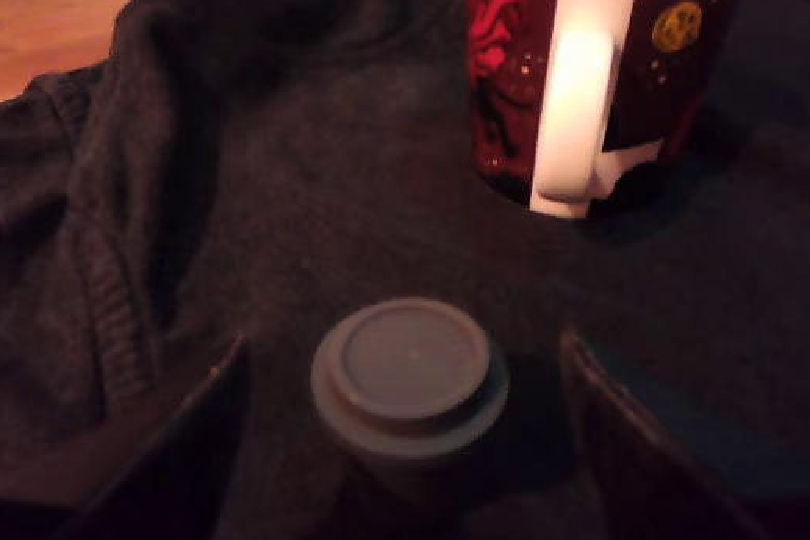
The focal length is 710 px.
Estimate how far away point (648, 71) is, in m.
0.190
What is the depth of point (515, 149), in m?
0.215
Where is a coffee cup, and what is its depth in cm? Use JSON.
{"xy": [601, 0], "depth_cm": 17.8}
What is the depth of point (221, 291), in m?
0.192
